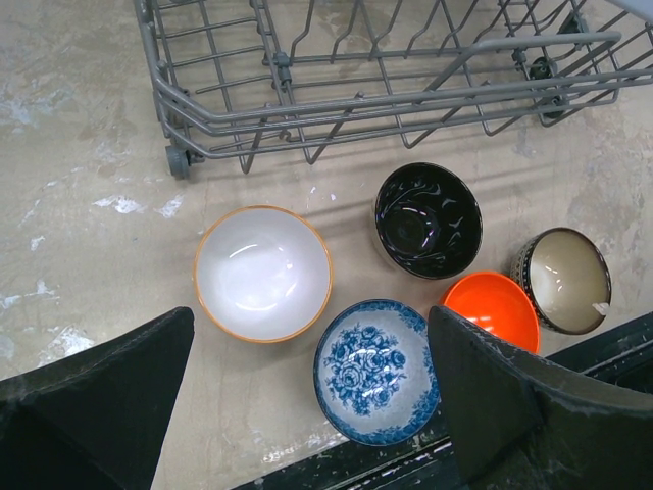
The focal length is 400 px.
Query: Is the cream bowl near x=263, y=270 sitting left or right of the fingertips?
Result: From what I can see, left.
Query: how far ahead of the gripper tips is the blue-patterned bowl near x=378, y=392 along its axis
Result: 69 mm along the approach axis.
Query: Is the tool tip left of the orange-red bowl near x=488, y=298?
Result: yes
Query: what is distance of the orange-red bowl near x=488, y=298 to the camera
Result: Around 402 mm.
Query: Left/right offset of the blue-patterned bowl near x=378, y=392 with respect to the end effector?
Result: 52 mm right to line up with the blue-patterned bowl near x=378, y=392.
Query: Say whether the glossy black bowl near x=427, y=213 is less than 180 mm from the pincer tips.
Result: no
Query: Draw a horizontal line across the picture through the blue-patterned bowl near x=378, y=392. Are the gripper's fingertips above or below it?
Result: In the picture, the gripper's fingertips are above the blue-patterned bowl near x=378, y=392.
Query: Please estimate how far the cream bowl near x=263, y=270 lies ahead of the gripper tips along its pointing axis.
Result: Around 145 mm forward.
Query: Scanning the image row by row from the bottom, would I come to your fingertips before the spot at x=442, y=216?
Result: Yes.
